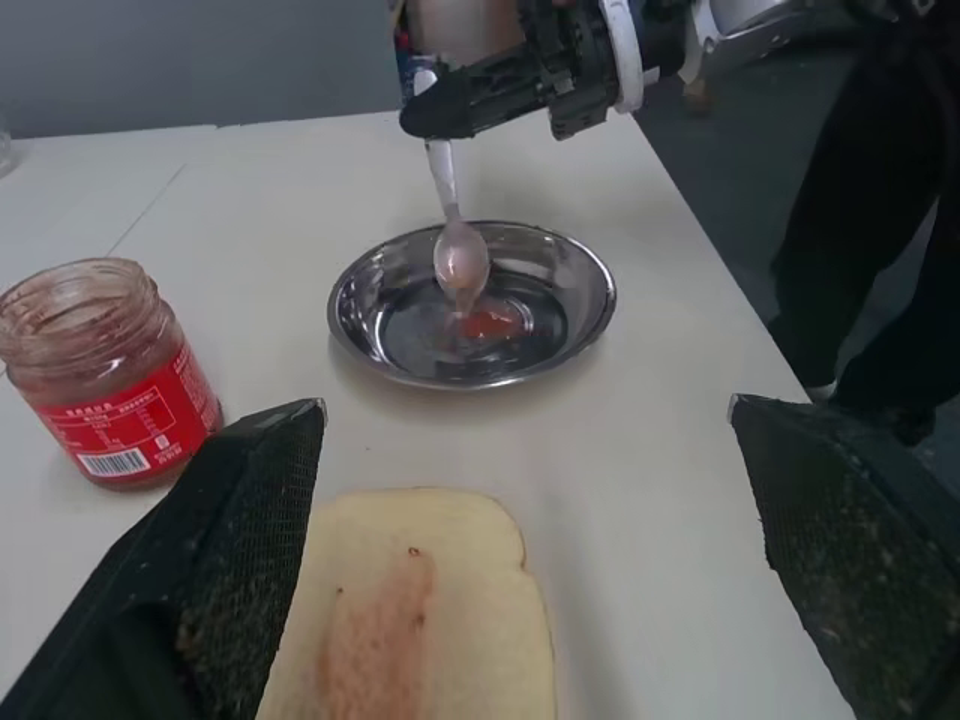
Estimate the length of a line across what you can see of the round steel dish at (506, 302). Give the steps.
True span ≈ 13.3 cm
Opposite edges: (329, 321), (614, 291)
Span in the image = √((614 - 329)² + (321 - 291)²) = 287 px
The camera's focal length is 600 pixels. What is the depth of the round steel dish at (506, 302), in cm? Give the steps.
Depth = focal length × true span / span in the image = 600 × 13.3 / 287 = 27.8 cm
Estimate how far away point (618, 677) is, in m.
0.173
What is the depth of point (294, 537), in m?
0.084
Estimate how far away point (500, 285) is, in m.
0.318
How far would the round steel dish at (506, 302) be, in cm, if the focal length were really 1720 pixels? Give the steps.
Depth = focal length × true span / span in the image = 1720 × 13.3 / 287 = 79.7 cm
